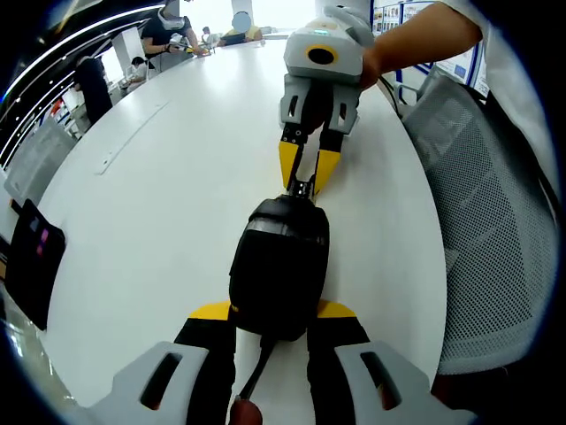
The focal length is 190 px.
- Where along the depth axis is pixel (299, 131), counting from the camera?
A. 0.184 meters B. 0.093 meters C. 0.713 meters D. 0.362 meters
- A.
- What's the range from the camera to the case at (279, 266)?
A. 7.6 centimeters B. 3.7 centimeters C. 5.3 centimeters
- A.
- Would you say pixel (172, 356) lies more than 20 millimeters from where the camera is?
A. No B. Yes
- B.
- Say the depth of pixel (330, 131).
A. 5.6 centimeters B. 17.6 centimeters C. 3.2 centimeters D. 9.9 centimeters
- B.
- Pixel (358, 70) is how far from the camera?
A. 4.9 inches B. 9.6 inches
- A.
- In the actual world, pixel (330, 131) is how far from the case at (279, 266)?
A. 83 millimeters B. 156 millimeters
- B.
